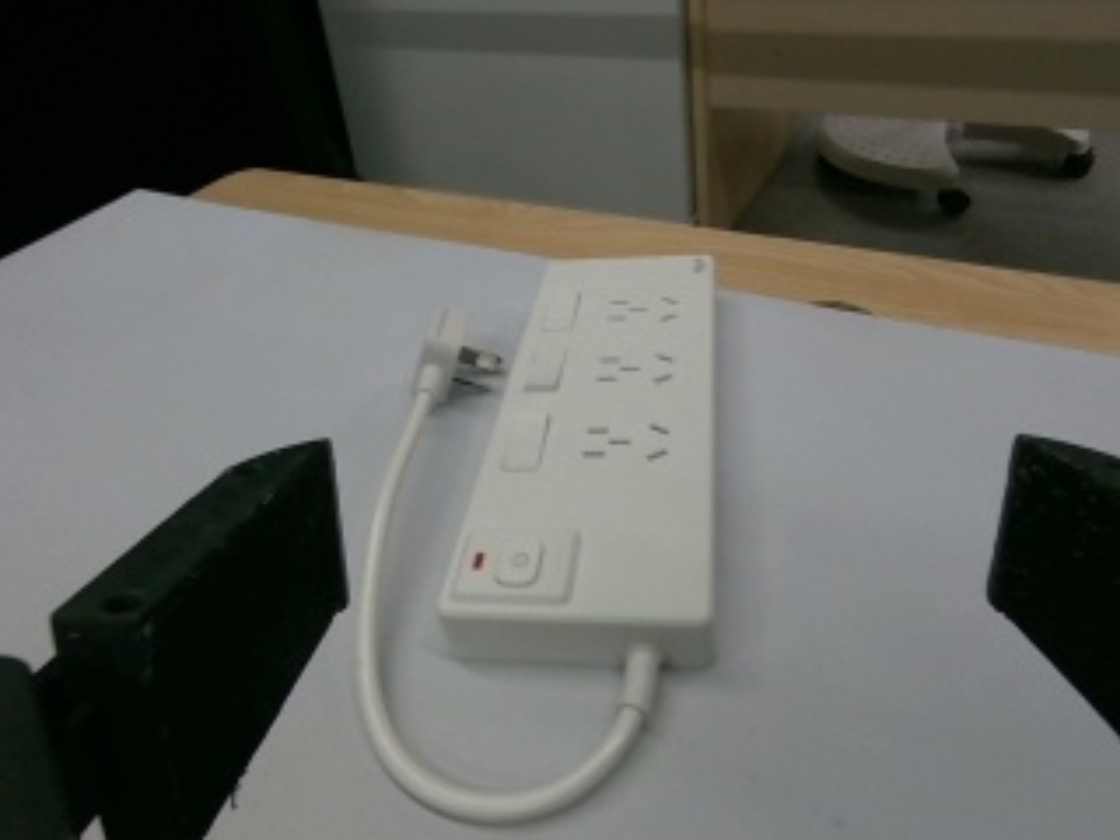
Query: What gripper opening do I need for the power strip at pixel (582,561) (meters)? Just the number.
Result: 0.083
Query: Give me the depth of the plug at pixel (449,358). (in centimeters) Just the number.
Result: 33.2
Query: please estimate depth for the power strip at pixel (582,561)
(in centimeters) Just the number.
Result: 24.3
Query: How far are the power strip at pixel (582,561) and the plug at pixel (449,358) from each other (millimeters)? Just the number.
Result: 129
